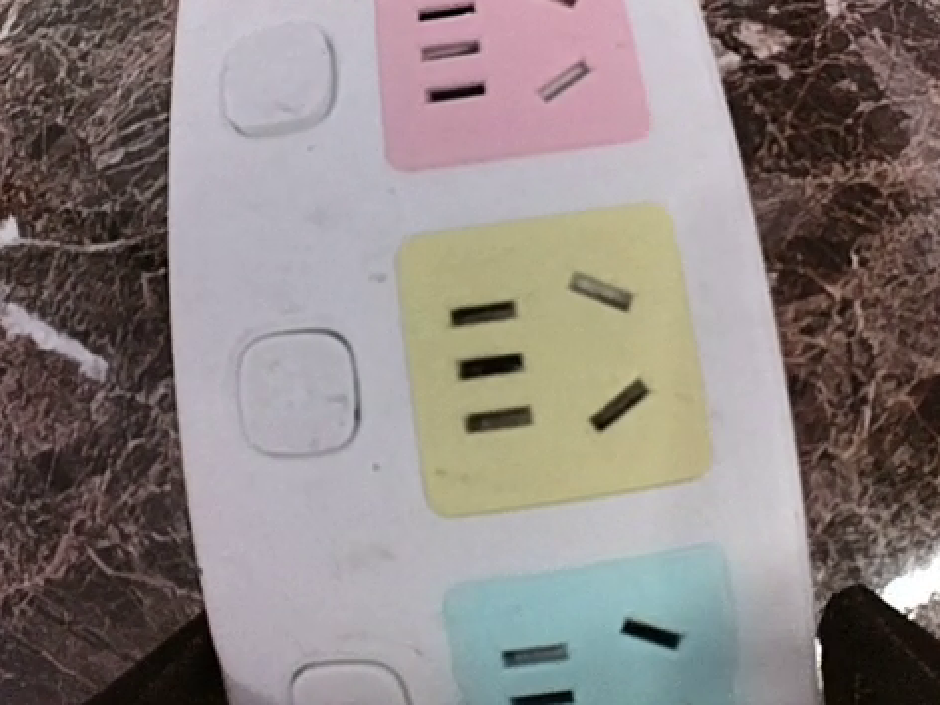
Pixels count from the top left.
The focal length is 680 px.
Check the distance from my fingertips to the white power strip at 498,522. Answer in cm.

Around 3.2 cm, I'd say.

